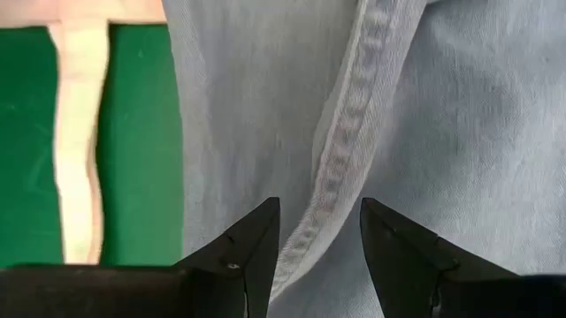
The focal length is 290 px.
Depth of the tote bag at (78, 132) from the viewer?
=> 16.2 cm
Not the pixel distance, the real one: how far is the spot at (73, 27) from the spot at (356, 300)?
=> 22.0 cm
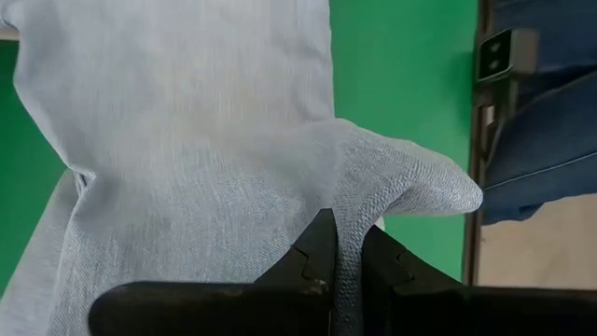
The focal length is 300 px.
Depth of the ridge at (409, 182) from the viewer?
=> 10.6 cm
Not the pixel distance, the real one: how far is the spot at (539, 172) from the ridge at (409, 182)?
=> 43.8 cm
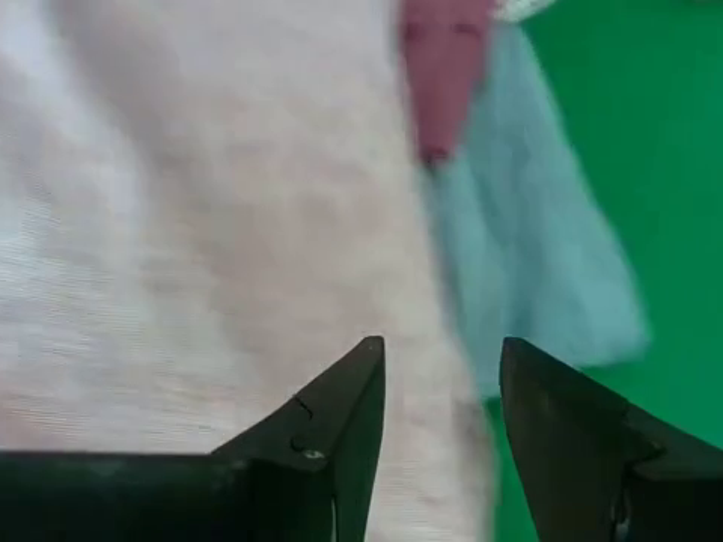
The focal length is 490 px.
Depth of the spot at (436, 250) from the viewer?
=> 19.9 cm
Not the pixel distance, the real one: how far is the spot at (436, 250) from the spot at (678, 309)?
=> 12.8 cm
